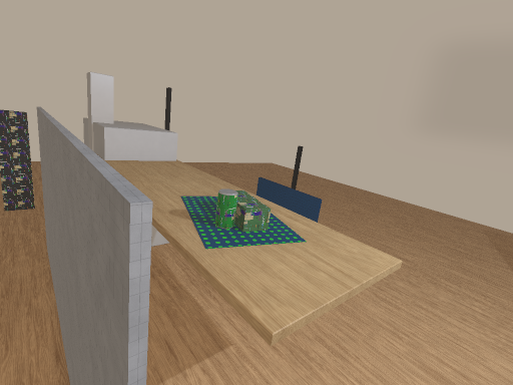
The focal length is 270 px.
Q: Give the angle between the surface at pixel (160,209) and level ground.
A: approx. 0°
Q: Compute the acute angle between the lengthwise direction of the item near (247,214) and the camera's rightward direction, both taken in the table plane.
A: approx. 63°
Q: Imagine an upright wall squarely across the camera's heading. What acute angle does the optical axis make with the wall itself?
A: approx. 75°
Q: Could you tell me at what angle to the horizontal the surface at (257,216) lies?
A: approx. 90°
